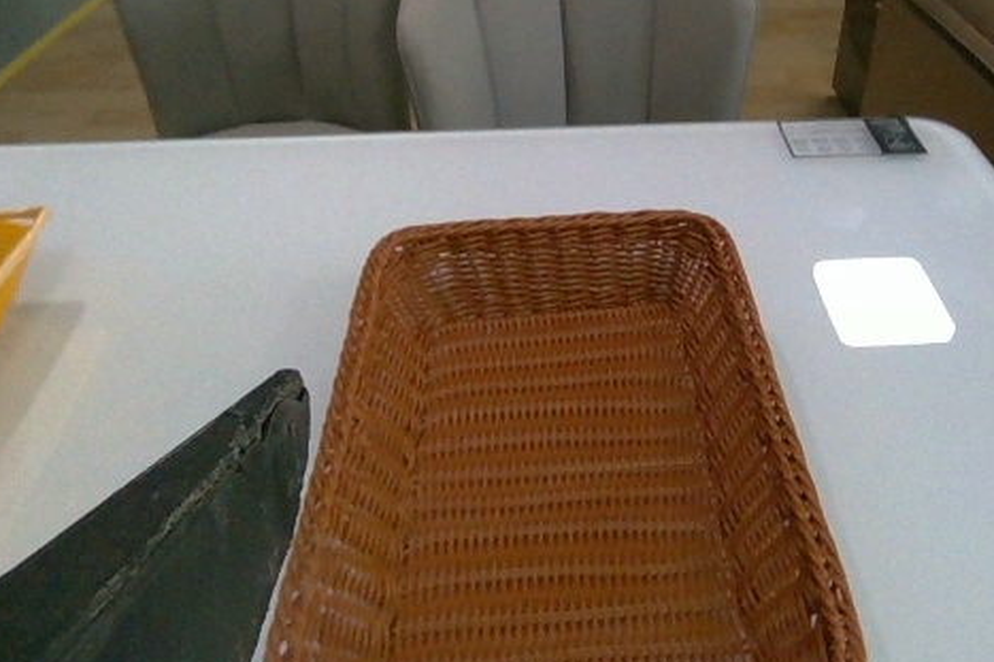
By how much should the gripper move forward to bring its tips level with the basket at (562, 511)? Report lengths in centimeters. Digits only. 23.9
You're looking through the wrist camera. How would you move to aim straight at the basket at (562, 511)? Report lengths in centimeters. left 2.3, down 30.4
